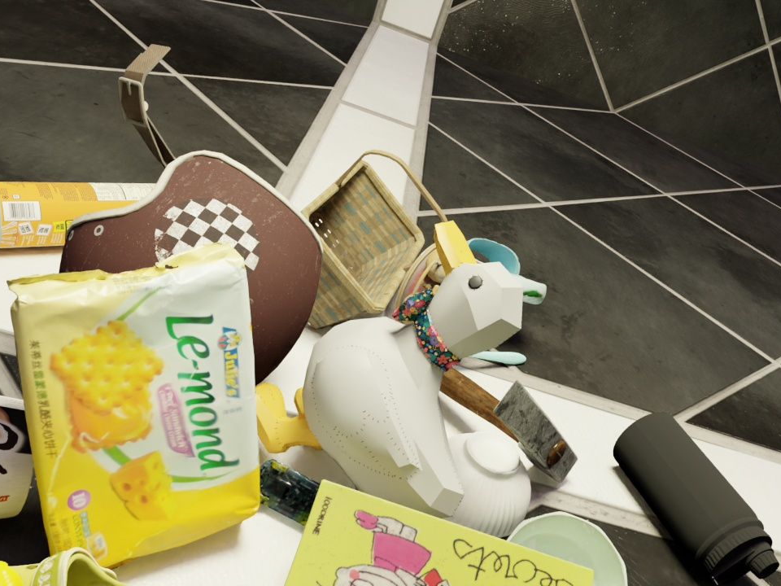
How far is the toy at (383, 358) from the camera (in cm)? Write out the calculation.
Opposite edges: (454, 222), (351, 480)
Physical size ≈ 25.2 cm
Size in pixels = √((454 − 351)² + (480 − 222)²) = 278 px
Focal length ≈ 750 px
Depth = focal length × physical size / size in pixels = 750 × 25.2 / 278 = 68.0 cm
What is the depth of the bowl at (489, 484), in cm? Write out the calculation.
Opposite edges: (489, 433), (489, 535)
Physical size ≈ 10.3 cm
Size in pixels = 535 − 433 = 102 px
Depth = focal length × physical size / size in pixels = 750 × 10.3 / 102 = 75.7 cm
